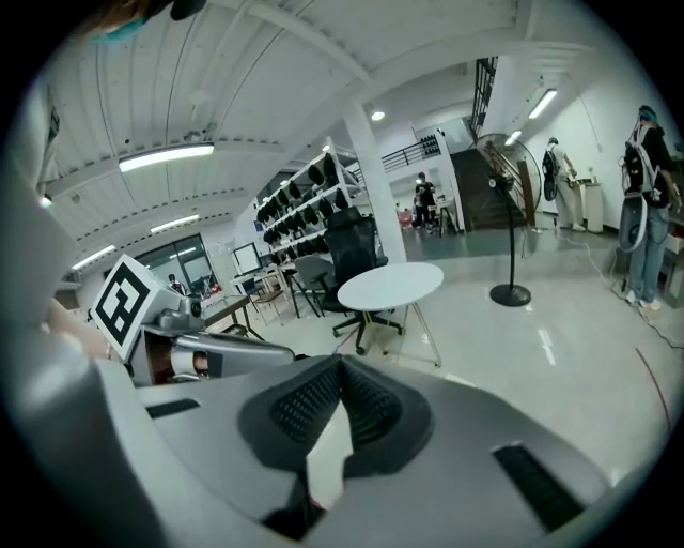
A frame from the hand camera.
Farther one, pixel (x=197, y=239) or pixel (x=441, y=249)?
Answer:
Pixel (x=197, y=239).
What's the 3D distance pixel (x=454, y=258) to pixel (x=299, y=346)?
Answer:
2.0 metres.
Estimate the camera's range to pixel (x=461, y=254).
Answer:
1.8 metres.
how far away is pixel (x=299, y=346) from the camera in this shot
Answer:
1.5 metres.
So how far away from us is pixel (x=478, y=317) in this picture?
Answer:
1.1 metres.
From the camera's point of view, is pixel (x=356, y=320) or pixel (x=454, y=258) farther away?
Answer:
Pixel (x=454, y=258).
